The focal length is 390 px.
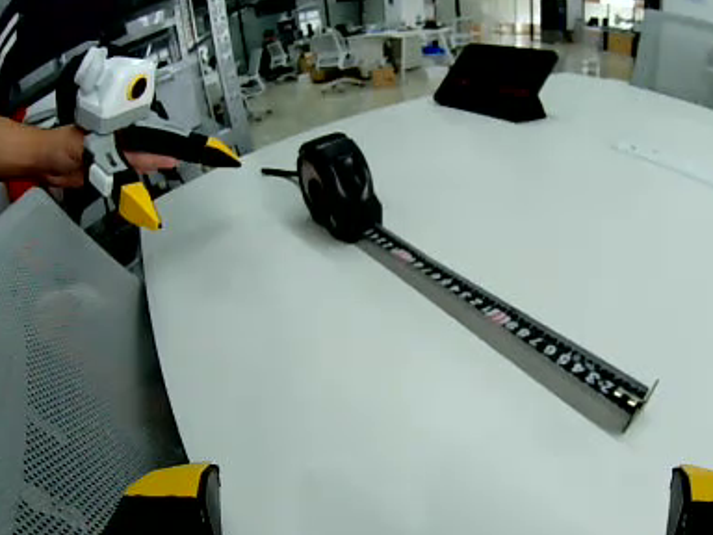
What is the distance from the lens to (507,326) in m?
0.214

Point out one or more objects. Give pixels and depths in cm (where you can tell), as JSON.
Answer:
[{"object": "case", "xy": [338, 184], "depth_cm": 31.7}, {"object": "mesh chair", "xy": [15, 418]}]

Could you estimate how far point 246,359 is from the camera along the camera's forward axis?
24.7 centimetres

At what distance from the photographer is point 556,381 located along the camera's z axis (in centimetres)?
18.3

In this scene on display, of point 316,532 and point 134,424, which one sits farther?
point 134,424

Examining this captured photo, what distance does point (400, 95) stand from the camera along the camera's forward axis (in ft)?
11.962

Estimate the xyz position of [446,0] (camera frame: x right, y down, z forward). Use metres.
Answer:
(1.122, -4.044, 4.847)

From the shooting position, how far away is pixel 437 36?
444.9 cm

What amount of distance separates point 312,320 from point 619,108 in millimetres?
669

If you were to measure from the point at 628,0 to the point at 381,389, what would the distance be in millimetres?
6390

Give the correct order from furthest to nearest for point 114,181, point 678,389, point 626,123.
point 626,123 → point 114,181 → point 678,389

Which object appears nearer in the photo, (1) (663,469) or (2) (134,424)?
(1) (663,469)

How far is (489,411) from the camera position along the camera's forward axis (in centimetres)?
18.2

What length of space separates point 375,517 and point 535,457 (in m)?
0.080

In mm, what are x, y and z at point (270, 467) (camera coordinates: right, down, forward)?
(-49, 100, 181)

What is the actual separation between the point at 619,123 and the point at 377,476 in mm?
611

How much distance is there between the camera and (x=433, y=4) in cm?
488.0

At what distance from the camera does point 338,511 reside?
6.16 inches
